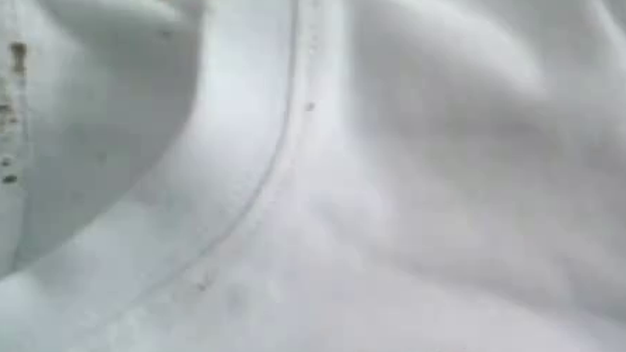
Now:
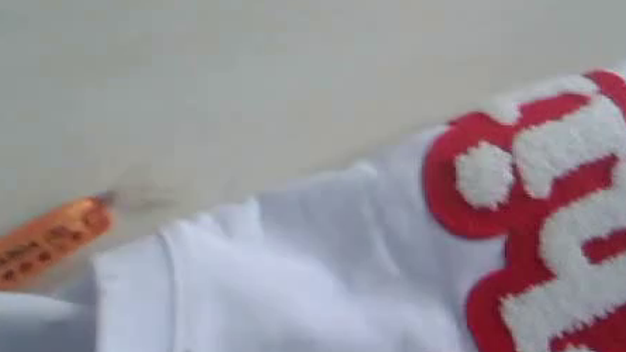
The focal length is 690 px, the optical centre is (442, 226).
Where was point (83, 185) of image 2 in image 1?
out of view
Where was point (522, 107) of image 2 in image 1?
out of view
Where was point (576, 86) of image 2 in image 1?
out of view
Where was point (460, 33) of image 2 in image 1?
out of view
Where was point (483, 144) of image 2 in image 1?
out of view
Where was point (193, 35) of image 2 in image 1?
out of view
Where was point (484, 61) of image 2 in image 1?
out of view
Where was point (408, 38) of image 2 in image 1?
out of view
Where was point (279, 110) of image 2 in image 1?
out of view
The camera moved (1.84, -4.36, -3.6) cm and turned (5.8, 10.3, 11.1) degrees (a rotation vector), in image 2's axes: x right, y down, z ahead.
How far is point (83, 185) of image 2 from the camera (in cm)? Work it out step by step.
In image 1: out of view, so can't triangulate
Depth ≈ 21.4 cm
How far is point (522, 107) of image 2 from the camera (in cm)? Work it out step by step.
In image 1: out of view, so can't triangulate
Depth ≈ 22.1 cm
